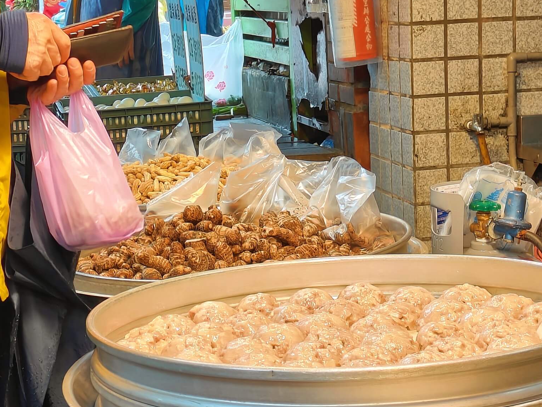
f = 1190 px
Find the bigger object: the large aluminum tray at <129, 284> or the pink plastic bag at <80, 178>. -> The large aluminum tray
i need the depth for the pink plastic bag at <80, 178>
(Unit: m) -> Roughly 2.16 m
